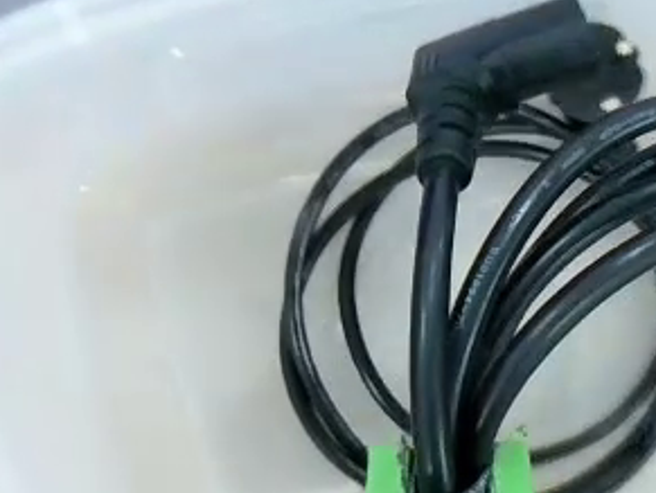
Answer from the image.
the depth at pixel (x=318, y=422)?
around 283 millimeters
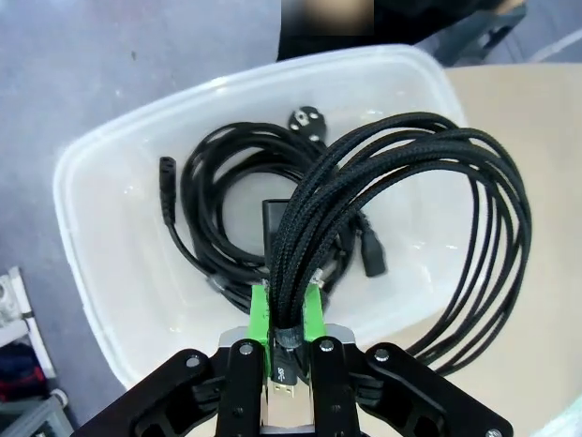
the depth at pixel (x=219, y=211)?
around 319 millimeters
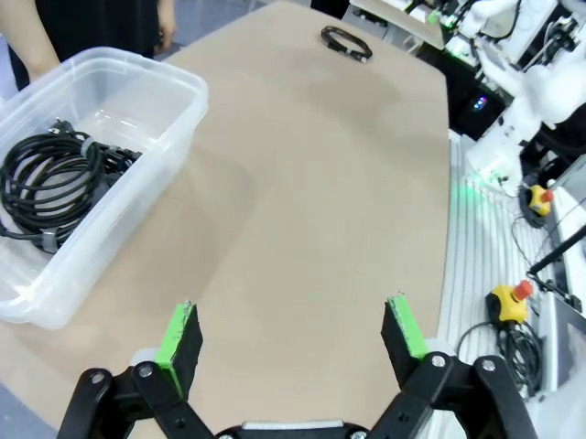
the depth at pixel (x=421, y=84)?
around 815 millimeters
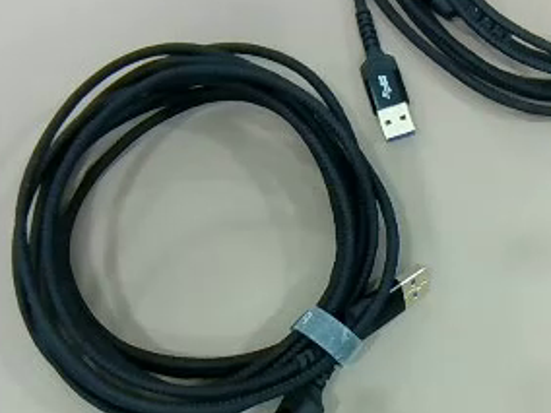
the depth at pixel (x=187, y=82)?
around 259 millimeters
